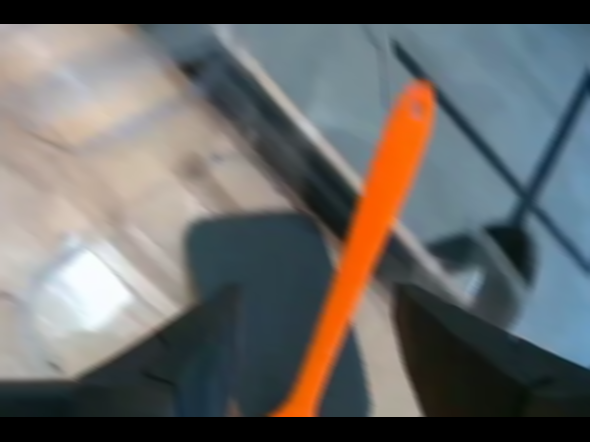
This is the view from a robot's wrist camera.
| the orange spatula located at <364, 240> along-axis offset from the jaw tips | 6.0 cm |
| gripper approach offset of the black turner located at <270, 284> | 10.0 cm |
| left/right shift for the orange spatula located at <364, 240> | 2.3 cm right |
